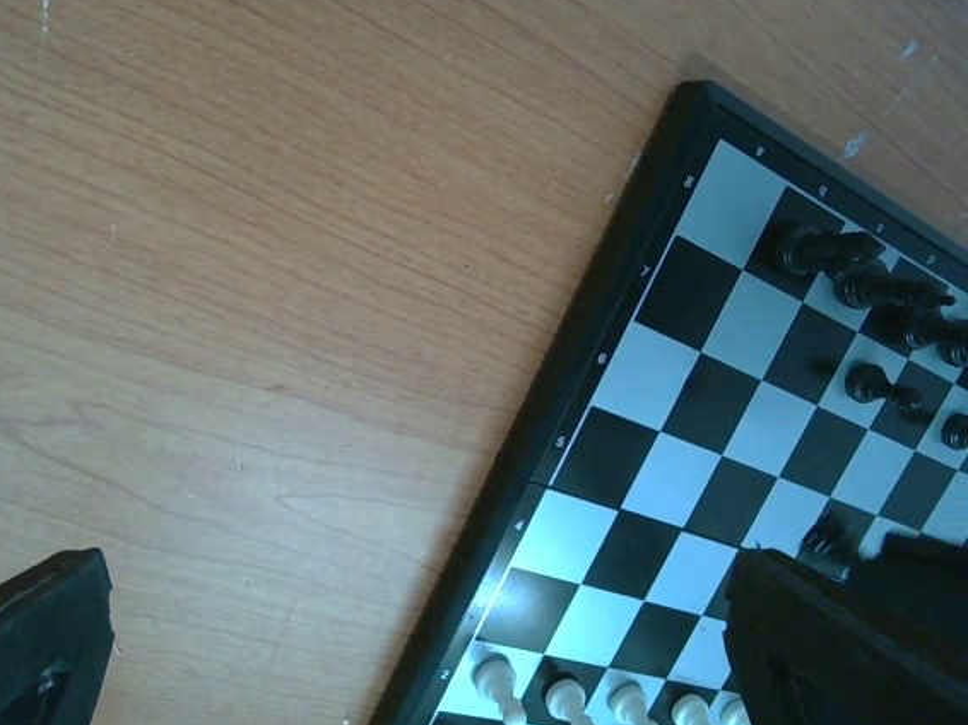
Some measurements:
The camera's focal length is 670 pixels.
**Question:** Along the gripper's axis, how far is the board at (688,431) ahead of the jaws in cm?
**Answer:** About 13.7 centimetres.

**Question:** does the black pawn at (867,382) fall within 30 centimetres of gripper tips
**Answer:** Yes.

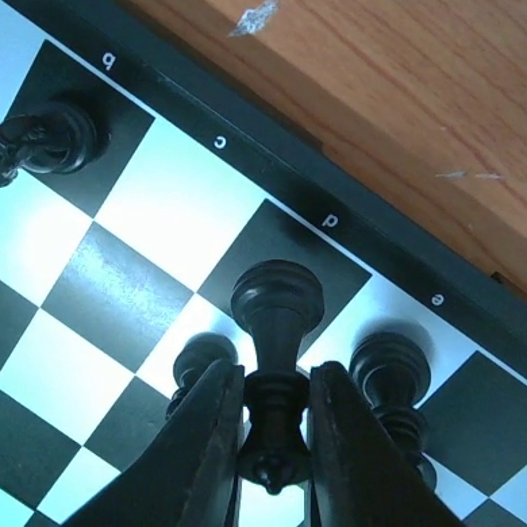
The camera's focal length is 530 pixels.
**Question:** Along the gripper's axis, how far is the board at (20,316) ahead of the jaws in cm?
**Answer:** About 4.4 centimetres.

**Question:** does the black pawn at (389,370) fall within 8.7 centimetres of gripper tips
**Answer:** Yes.

